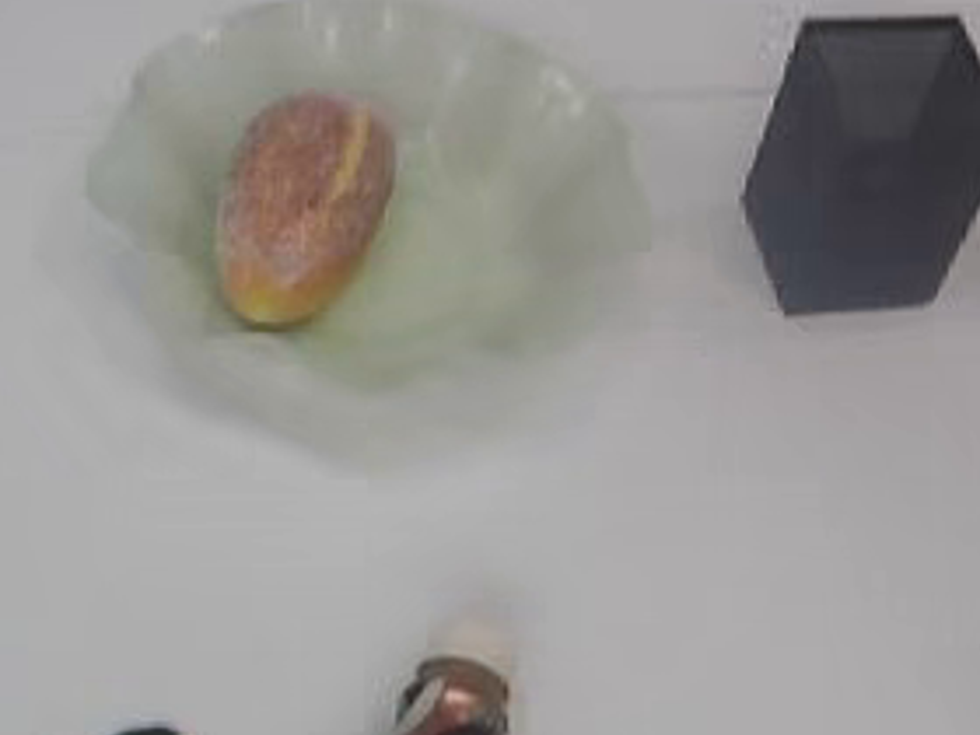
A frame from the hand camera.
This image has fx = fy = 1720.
[request] Verify: width of the bread located at [313, 173] > 8 centimeters? (yes/no)
[reply] no
[request] how long the bread located at [313, 173] in real life
[reply] 9.8 centimeters, roughly.
